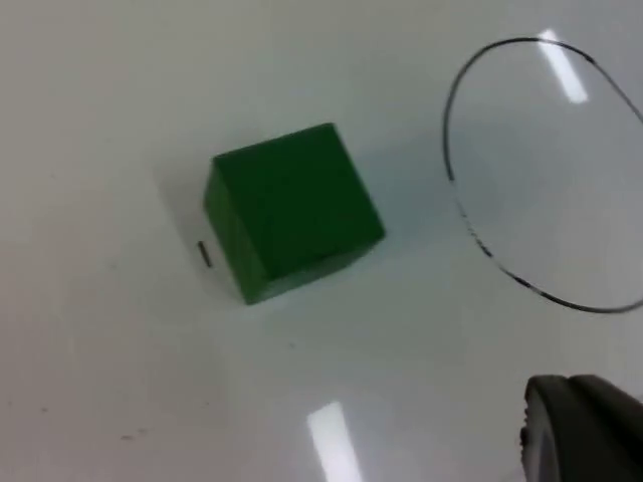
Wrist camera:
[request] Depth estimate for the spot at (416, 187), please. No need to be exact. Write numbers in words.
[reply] thirty centimetres
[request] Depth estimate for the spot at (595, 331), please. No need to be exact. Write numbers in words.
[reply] thirty centimetres
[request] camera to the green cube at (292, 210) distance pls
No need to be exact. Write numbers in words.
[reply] twenty-two centimetres
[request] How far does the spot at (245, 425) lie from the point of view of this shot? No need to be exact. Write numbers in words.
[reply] twenty-four centimetres
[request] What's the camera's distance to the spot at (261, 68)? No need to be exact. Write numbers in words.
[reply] thirty centimetres
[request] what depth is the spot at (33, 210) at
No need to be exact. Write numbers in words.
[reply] twenty-five centimetres
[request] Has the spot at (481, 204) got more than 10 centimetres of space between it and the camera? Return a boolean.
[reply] true
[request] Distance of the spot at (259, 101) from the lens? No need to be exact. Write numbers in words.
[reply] twenty-nine centimetres
